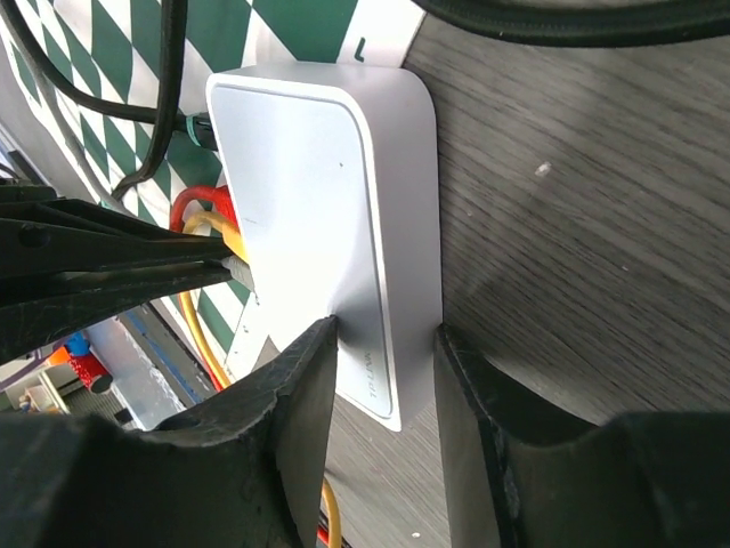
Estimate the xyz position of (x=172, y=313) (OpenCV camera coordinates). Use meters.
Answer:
(-0.146, 0.030, 0.384)

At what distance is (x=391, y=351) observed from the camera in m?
0.136

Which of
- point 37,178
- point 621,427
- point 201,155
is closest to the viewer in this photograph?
point 621,427

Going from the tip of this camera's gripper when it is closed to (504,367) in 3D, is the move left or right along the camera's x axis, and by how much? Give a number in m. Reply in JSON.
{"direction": "right", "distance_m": 0.035}

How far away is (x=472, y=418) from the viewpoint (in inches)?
2.98

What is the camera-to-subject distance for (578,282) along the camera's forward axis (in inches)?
4.25

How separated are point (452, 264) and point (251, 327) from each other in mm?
163

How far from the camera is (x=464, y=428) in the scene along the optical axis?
0.082 meters

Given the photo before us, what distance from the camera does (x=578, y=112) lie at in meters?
0.093

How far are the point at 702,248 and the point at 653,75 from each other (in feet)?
0.105

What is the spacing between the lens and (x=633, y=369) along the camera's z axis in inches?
4.20

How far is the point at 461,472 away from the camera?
85 mm

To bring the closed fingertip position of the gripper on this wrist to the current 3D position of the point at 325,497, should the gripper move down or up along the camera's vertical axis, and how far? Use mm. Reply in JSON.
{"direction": "down", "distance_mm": 104}

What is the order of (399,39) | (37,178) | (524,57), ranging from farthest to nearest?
(37,178), (399,39), (524,57)

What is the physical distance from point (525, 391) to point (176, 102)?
15.5cm

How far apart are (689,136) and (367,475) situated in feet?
0.698

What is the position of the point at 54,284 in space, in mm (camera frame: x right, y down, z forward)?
(-120, 4, 196)

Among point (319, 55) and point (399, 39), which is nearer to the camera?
point (399, 39)

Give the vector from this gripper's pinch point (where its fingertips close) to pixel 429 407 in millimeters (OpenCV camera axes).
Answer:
(18, 30, 26)

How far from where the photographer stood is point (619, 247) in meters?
0.098

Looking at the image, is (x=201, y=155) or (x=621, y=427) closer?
(x=621, y=427)

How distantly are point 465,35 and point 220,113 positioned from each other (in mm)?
76

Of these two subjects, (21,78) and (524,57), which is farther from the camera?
(21,78)

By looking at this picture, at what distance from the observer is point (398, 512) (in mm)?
237

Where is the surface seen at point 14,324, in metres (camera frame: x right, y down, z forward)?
(-0.117, 0.017, 0.171)

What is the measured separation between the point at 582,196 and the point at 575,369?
4.5 centimetres

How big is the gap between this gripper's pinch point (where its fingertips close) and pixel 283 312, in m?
0.041
